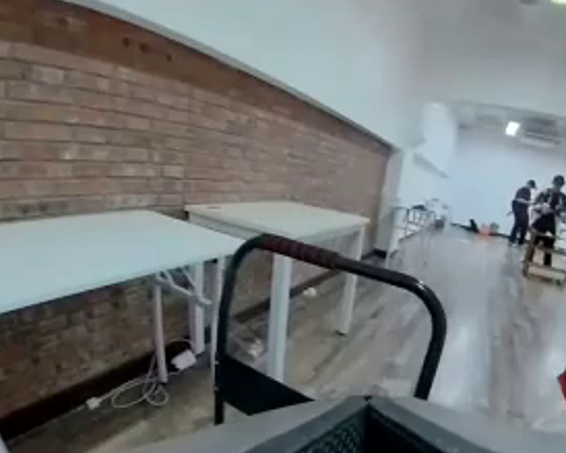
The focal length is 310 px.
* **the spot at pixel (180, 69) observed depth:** 1.2 m.
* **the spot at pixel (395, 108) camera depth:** 2.9 m.
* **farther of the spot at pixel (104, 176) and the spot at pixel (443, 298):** The spot at pixel (443, 298).
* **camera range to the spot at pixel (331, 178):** 2.5 m.
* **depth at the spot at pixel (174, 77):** 1.2 m.
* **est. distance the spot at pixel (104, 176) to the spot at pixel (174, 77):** 0.5 m.
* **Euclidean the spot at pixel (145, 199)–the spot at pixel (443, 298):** 2.4 m.
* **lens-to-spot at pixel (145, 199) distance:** 1.2 m.
